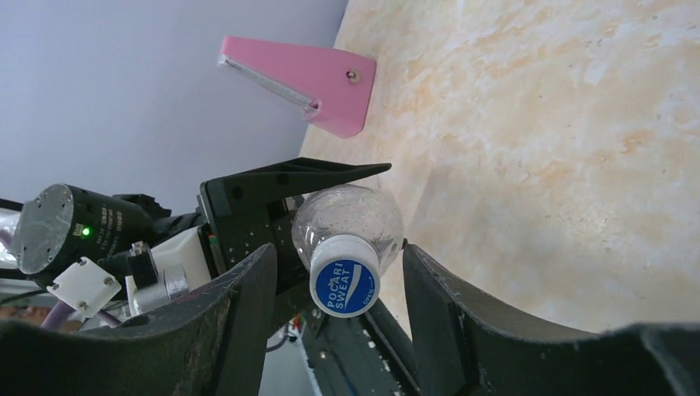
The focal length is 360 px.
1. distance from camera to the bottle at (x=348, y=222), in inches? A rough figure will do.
7 inches
